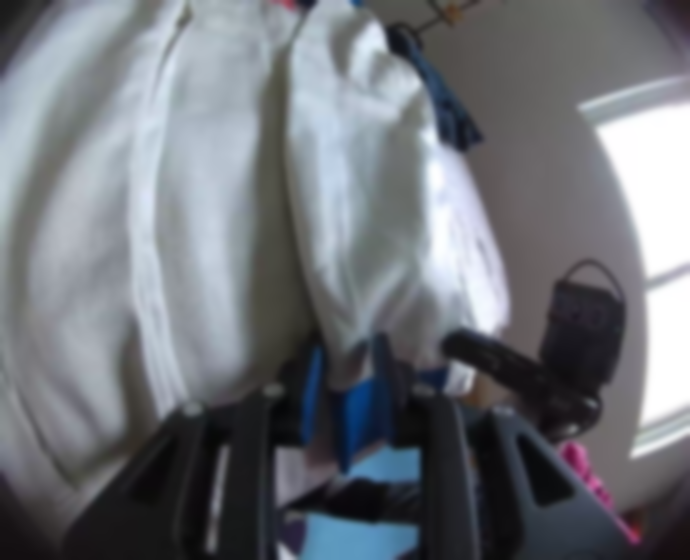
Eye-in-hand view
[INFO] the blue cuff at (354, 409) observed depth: 13.0 centimetres.
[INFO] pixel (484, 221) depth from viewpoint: 56.9 centimetres.
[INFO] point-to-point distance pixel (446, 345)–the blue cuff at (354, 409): 7.9 centimetres.
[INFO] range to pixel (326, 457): 12.3 centimetres.
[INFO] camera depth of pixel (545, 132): 79.4 centimetres.
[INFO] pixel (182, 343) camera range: 8.9 centimetres.
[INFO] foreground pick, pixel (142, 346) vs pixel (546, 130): Pixel (142, 346).
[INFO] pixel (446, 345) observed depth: 16.9 centimetres.
